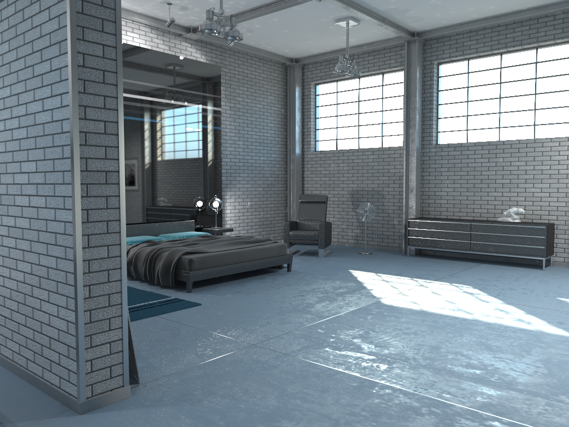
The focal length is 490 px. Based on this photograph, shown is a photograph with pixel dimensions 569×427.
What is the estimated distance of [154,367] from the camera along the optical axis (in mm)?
3505

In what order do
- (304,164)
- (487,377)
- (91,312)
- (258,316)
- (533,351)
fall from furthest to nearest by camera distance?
(304,164)
(258,316)
(533,351)
(487,377)
(91,312)

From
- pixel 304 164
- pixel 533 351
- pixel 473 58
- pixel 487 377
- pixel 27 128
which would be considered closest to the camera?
pixel 27 128

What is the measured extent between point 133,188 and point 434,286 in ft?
15.8

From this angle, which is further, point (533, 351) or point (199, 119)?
point (199, 119)

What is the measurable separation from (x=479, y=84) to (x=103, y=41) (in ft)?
24.2

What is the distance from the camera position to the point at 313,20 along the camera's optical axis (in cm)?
817

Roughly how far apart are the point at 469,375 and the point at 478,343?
0.74 meters

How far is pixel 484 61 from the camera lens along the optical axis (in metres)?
8.51

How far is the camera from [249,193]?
1011 cm

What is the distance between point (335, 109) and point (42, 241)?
8323mm

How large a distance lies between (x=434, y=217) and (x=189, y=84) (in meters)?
5.00

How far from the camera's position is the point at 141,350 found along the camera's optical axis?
12.7 feet

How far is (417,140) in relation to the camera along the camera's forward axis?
8.88 metres

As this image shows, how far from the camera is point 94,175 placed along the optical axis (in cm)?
280

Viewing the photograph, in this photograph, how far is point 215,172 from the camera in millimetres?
9200

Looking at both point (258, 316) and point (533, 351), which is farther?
point (258, 316)

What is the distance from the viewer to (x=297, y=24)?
329 inches

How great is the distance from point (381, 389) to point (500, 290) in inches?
139

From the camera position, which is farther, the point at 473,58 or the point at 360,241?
the point at 360,241

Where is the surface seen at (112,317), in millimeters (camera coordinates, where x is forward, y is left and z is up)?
(2917, 1018, -613)

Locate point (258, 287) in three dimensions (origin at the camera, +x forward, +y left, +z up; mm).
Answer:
(6191, 332, -932)

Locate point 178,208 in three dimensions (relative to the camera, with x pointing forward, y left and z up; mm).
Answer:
(8585, 1844, 82)
